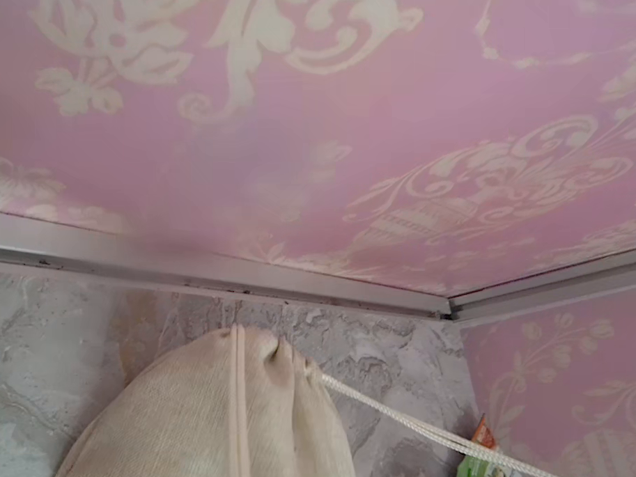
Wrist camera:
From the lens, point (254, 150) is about 25.1 cm away.
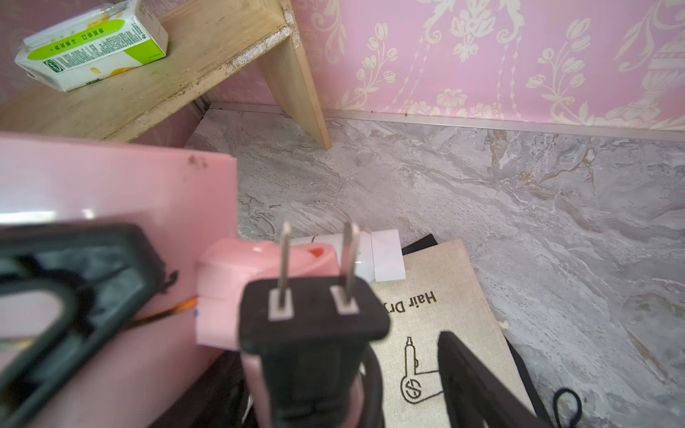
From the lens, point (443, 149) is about 43.1 cm away.
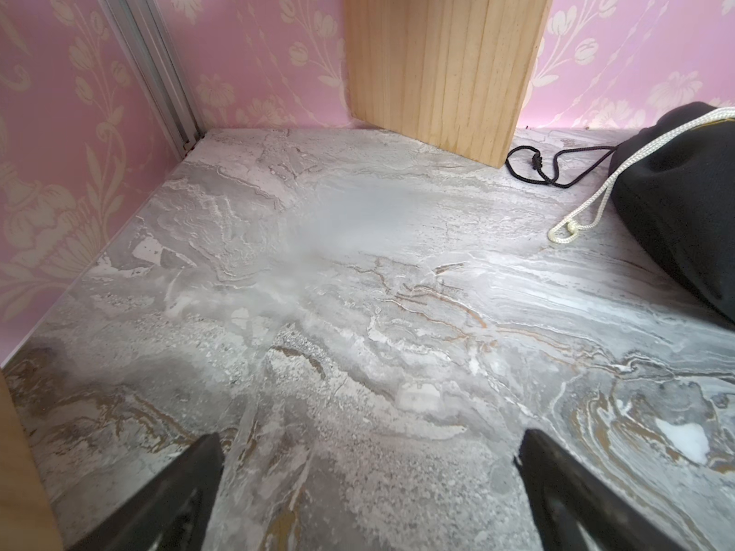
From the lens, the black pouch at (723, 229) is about 14.6 cm away.
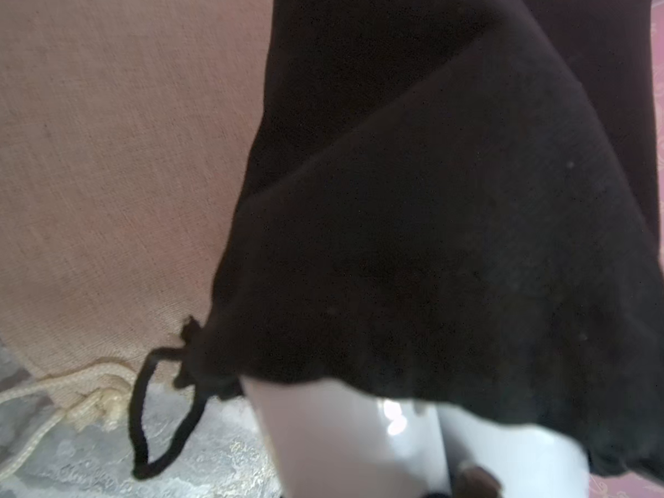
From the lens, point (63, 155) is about 17.6 cm away.
